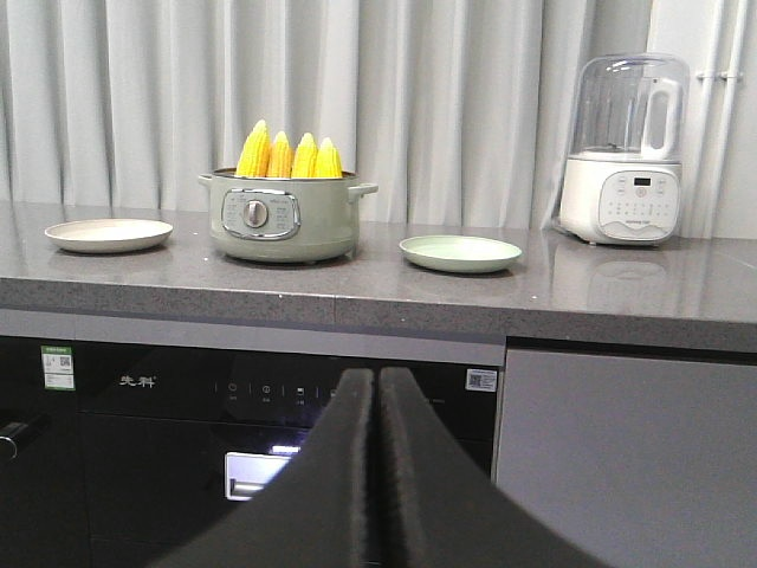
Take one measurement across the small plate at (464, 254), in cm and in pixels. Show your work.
Actual size: about 18.2 cm
Opposite edges: (403, 254), (521, 254)
Size in pixels = 521 - 403 = 118 px
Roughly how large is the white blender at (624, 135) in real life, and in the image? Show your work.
Actual size: about 35.8 cm
Opposite edges: (618, 243), (629, 55)
Size in pixels = sqrt((629 - 618)^2 + (243 - 55)^2) = 188 px
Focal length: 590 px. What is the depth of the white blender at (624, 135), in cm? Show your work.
Distance from the camera = focal length * actual size / size in pixels = 590 * 35.8 / 188 = 112.4 cm
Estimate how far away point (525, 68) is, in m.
1.27
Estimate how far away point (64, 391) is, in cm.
84.4
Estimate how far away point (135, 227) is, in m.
1.08
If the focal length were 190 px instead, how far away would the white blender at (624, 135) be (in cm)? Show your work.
Distance from the camera = focal length * actual size / size in pixels = 190 * 35.8 / 188 = 36.2 cm
